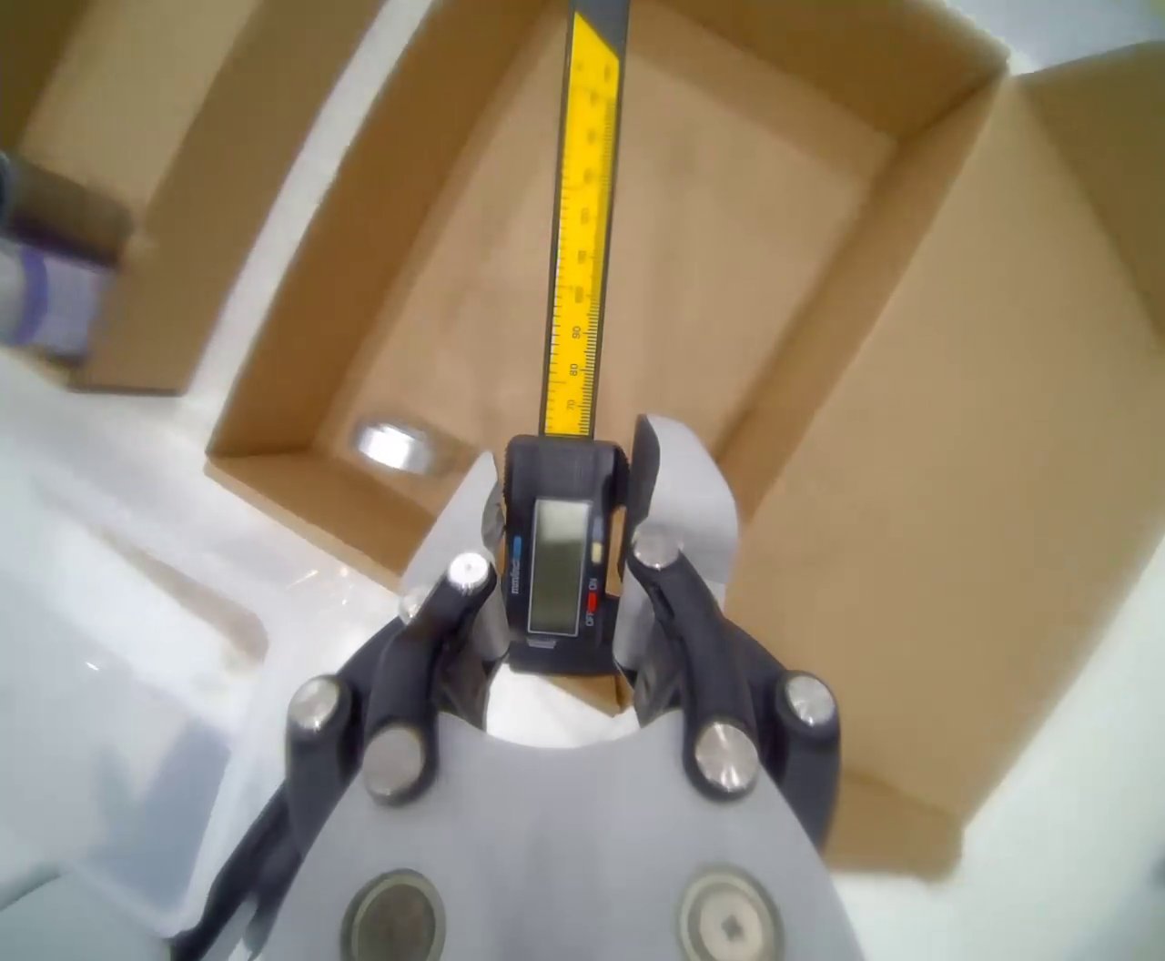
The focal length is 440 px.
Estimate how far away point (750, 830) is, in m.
0.05
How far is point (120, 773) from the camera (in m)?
0.27
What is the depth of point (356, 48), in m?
0.23
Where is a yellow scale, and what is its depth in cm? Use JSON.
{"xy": [592, 65], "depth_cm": 10.3}
